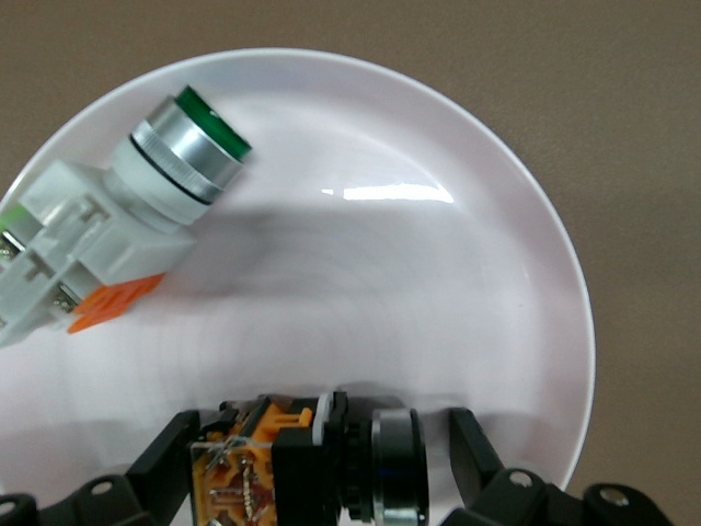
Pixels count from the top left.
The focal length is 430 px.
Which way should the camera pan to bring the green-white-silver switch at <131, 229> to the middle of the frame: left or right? left
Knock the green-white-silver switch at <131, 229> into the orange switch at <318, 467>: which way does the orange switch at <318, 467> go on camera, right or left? right
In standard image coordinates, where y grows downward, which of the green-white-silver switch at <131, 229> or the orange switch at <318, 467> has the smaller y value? the green-white-silver switch
